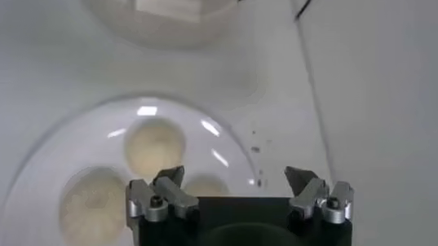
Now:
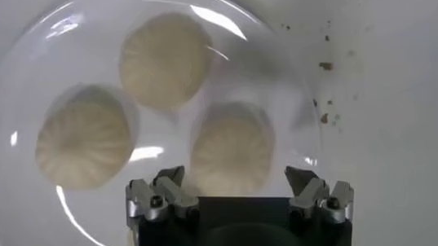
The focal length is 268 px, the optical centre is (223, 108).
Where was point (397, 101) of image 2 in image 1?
[312, 156]
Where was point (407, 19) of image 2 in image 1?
[311, 107]
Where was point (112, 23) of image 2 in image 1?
[135, 101]
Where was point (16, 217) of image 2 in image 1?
out of view
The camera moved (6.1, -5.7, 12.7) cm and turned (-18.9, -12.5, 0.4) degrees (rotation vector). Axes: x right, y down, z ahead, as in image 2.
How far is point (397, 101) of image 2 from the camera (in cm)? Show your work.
Same point in image 1: (312, 156)
Lens distortion: small
With the camera's turn undone = (312, 156) rotated by (18.9, 12.5, -0.4) degrees = (383, 66)
Shift in y = 66 - 101 = -35 px
Pixels from centre = 66 - 108 = -42 px
Depth = (focal length * move down - pixels from centre * move ahead) / shift = (268 * (-5.7) - (-42) * 12.7) / (-35) = (-1527.6 - (-533.4)) / (-35) = -994.2 / (-35) = 28.4 cm
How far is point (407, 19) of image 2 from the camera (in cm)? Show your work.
Same point in image 1: (311, 107)
Lens distortion: small
With the camera's turn undone = (311, 107) rotated by (18.9, 12.5, -0.4) degrees = (390, 8)
Shift in x = 390 - 407 = -17 px
Pixels from centre = 390 - 223 = 167 px
Depth = (focal length * move right - pixels from centre * move ahead) / shift = (268 * 6.1 - 167 * 12.7) / (-17) = (1634.8 - 2120.9) / (-17) = -486.1 / (-17) = 28.6 cm
